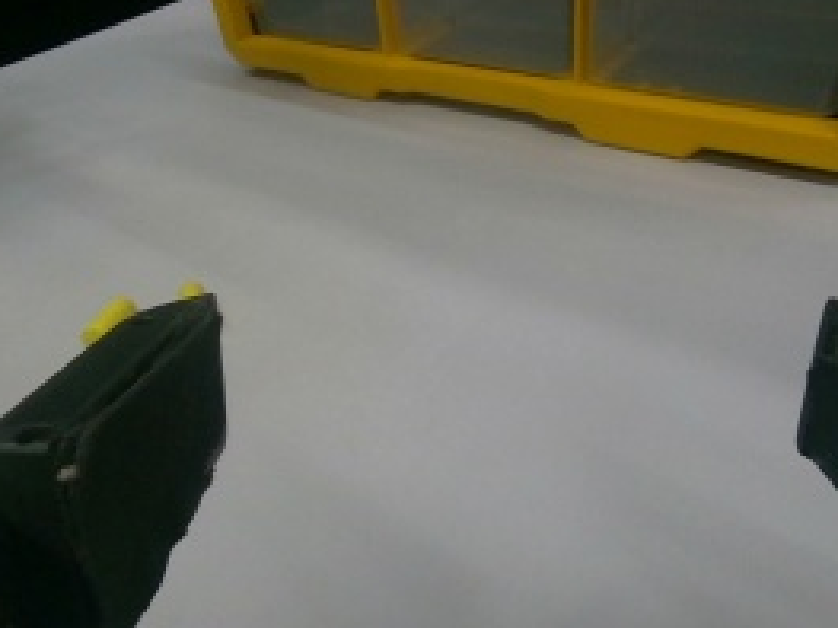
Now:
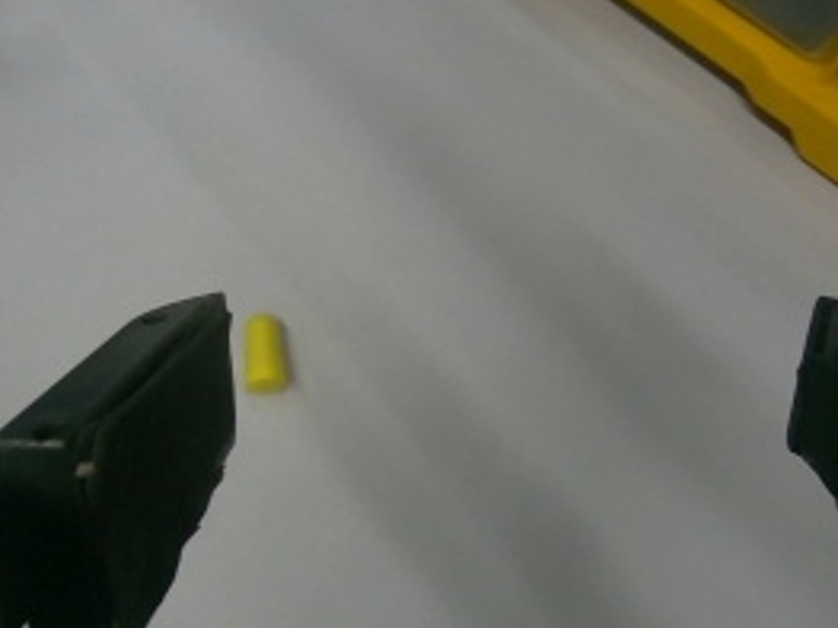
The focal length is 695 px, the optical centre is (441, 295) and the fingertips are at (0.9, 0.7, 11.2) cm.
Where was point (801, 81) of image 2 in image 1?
[564, 88]
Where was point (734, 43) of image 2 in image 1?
[515, 85]
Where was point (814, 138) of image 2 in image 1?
[591, 119]
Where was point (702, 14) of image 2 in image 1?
[488, 78]
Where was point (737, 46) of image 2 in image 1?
[517, 86]
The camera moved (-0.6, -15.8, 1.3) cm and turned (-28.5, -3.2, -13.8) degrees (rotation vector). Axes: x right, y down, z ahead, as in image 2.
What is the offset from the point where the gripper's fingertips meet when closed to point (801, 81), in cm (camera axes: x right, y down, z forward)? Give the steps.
In image 1: (564, 88)
Lens distortion: small
Without the rotation = (564, 88) rotated by (28.5, 3.2, 13.8) degrees = (769, -343)
Shift in y = -343 - 81 = -424 px
Pixels from centre = -343 - 295 = -638 px
Depth = (focal length * move down - pixels from centre * move ahead) / shift = (695 * (-15.8) - (-638) * 1.3) / (-424) = (-10981 - (-829.4)) / (-424) = -10151.6 / (-424) = 23.9 cm
Right of the camera = (x - centre x) * depth / focal length = (801 - 441) * 23.9 / 695 = 12.4 cm
Down from the camera = (y - centre y) * depth / focal length = (81 - 295) * 23.9 / 695 = -7.4 cm
Offset = (right, down, depth) - fingertips = (12.4, -7.4, 23.9) - (0.9, 0.7, 11.2) = (11.5, -8.1, 12.7) cm
Between the fingers? no
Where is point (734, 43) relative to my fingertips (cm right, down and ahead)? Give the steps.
In image 1: (515, 85)
Lens distortion: small
Without the rotation = (515, 85) rotated by (28.5, 3.2, 13.8) degrees = (706, -365)
Shift in y = -365 - 43 = -408 px
Pixels from centre = -365 - 295 = -660 px
Depth = (focal length * move down - pixels from centre * move ahead) / shift = (695 * (-15.8) - (-660) * 1.3) / (-408) = (-10981 - (-858)) / (-408) = -10123 / (-408) = 24.8 cm
Right of the camera = (x - centre x) * depth / focal length = (734 - 441) * 24.8 / 695 = 10.5 cm
Down from the camera = (y - centre y) * depth / focal length = (43 - 295) * 24.8 / 695 = -9.0 cm
Offset = (right, down, depth) - fingertips = (10.5, -9.0, 24.8) - (0.9, 0.7, 11.2) = (9.6, -9.7, 13.6) cm
Between the fingers? no
